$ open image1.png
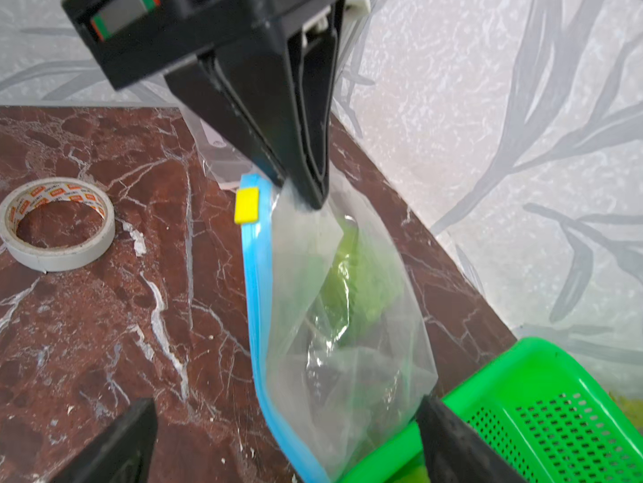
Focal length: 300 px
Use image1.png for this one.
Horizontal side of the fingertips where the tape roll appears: left
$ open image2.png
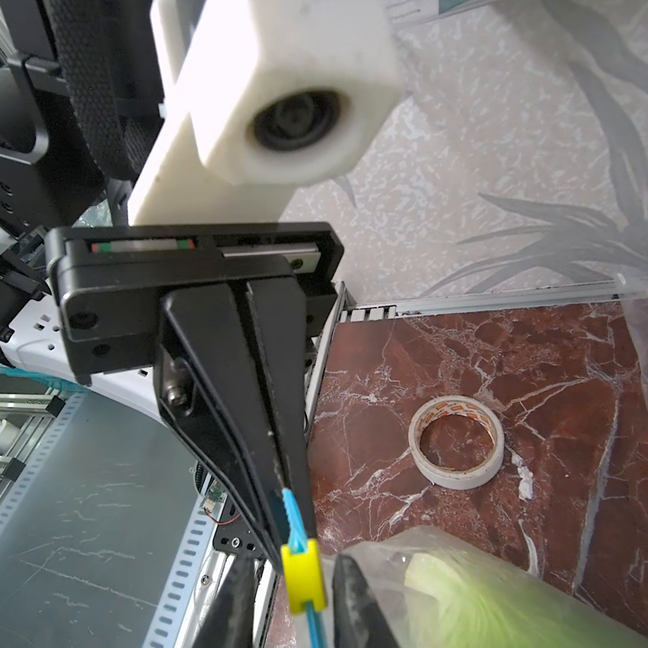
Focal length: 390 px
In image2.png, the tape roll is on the right.
